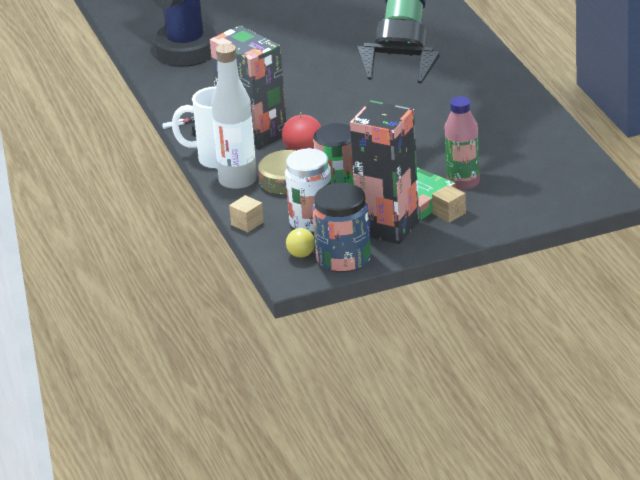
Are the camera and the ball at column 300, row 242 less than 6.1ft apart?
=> No.
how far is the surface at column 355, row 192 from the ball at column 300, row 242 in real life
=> 0.4ft.
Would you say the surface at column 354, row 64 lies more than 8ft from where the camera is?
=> Yes.
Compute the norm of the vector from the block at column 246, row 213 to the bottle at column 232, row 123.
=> 0.5ft.
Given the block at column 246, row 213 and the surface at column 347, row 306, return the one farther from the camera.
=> The surface at column 347, row 306.
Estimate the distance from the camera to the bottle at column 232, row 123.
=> 12.6ft.
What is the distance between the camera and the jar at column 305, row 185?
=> 12.2ft.
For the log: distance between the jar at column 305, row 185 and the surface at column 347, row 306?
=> 5.0ft.
